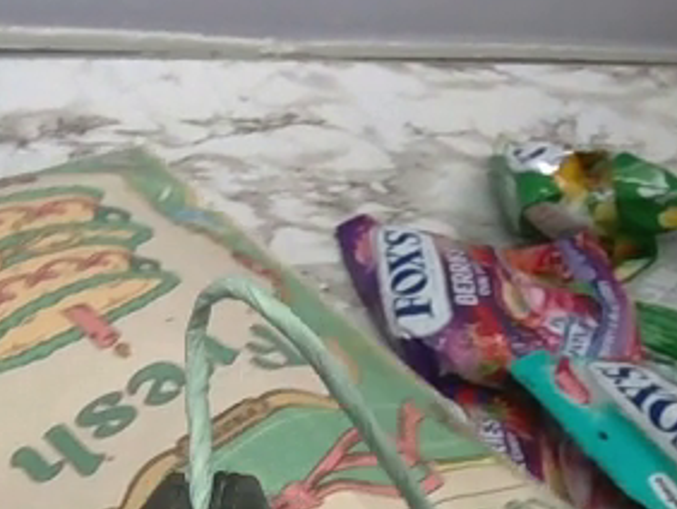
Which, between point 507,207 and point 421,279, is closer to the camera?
point 421,279

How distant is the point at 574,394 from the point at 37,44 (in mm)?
430

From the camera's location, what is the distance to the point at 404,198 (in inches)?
24.44

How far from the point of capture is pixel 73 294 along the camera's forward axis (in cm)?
26.5

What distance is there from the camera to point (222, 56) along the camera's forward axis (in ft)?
2.28

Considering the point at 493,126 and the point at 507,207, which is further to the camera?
the point at 493,126

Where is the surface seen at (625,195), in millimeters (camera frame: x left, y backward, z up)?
(-161, -557, 32)

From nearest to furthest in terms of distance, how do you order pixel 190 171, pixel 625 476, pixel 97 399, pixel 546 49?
1. pixel 97 399
2. pixel 625 476
3. pixel 190 171
4. pixel 546 49

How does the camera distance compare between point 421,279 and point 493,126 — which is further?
point 493,126

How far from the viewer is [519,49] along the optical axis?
0.81m

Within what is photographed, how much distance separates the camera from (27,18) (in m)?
0.66

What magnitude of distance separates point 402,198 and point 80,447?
42.0cm

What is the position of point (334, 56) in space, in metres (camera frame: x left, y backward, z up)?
(0.005, -0.736, 0.147)

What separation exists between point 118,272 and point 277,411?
70 millimetres

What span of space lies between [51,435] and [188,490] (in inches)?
4.26

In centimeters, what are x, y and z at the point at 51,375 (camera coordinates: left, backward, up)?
(7.5, -23.9, -3.1)

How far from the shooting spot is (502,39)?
0.82m

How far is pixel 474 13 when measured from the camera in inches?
31.53

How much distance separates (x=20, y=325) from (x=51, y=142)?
336 mm

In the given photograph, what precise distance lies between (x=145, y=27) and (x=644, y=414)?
0.46m

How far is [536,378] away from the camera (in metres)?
0.45

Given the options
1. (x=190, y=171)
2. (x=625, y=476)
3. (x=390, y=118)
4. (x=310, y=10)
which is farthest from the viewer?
(x=310, y=10)

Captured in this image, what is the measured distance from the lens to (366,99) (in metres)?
0.70
